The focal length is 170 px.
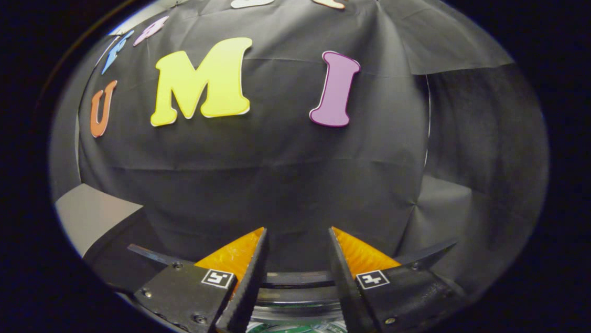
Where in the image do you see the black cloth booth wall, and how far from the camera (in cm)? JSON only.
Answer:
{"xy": [276, 174], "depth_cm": 53.1}

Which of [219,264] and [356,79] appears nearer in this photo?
[219,264]

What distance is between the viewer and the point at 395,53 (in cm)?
39.0

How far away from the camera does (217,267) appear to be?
0.253 ft

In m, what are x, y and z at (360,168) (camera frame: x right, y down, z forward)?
(0.224, 0.008, 0.554)

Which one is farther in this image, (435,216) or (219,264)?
(435,216)

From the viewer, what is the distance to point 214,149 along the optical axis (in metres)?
0.474

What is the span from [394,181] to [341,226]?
0.282m

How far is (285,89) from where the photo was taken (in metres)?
0.446

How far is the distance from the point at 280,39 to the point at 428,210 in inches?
31.43

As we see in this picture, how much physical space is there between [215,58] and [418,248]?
3.219 feet

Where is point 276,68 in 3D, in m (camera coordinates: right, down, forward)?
(-0.059, -0.333, 0.418)

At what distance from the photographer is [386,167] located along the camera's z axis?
1.689ft

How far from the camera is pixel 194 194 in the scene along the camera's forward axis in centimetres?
51.1

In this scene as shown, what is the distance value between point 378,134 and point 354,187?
0.227m

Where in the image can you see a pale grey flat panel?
(92, 216)

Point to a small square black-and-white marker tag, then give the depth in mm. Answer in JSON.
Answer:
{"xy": [217, 278], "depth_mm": 61}

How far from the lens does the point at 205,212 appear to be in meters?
0.536

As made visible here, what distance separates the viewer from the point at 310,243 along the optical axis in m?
0.624

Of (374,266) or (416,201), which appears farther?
(416,201)
